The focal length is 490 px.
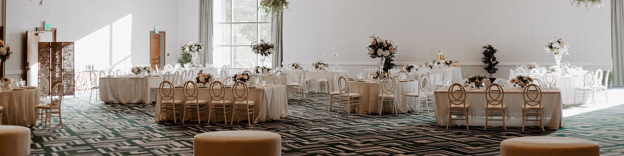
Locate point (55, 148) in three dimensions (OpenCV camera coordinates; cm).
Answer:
(-313, 85, 601)

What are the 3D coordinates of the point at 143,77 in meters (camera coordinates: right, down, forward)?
(-3.97, -0.01, 11.60)

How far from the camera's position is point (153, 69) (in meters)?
18.7

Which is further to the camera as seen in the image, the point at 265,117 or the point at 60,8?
the point at 60,8

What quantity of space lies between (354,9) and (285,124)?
10524 millimetres

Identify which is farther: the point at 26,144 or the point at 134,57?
the point at 134,57

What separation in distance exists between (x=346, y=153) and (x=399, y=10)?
12.5 m

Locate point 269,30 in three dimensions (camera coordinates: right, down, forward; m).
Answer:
(-1.71, -1.89, 19.69)

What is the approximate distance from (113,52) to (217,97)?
9.25 m

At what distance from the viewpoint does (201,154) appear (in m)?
4.51

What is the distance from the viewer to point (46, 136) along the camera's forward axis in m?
6.89

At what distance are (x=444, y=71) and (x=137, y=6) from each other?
10584mm

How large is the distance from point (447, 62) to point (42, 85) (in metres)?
11.5

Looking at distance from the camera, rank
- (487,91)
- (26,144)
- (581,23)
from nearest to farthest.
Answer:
(26,144) → (487,91) → (581,23)

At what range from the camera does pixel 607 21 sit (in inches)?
618

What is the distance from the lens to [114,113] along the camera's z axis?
9.70 meters

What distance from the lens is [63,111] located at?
9961 mm

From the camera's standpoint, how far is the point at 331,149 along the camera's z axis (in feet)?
19.2

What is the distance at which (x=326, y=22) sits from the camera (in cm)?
1812

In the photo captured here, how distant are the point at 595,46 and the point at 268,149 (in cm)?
1485

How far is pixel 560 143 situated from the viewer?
14.0 ft

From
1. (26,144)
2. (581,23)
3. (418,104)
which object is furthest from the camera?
(581,23)

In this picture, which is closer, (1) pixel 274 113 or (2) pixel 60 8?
(1) pixel 274 113
